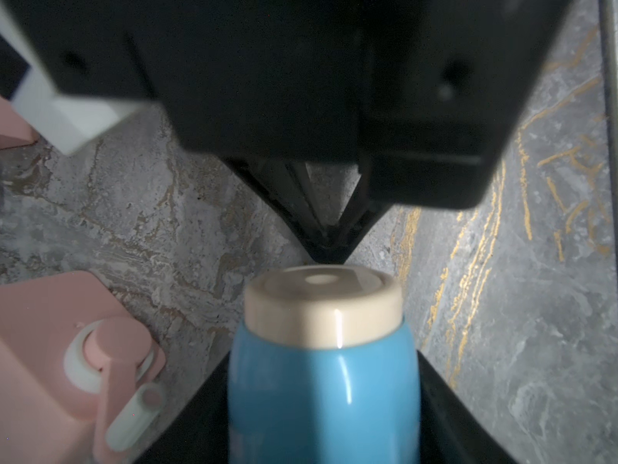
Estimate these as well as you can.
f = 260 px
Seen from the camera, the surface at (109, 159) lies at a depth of 0.16 metres.
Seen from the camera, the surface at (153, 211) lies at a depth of 0.16 metres.
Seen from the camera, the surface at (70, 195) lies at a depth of 0.17 metres.
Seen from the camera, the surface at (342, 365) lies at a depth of 0.06 metres.
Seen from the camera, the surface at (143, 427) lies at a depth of 0.11 metres.
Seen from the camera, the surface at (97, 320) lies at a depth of 0.14 metres.
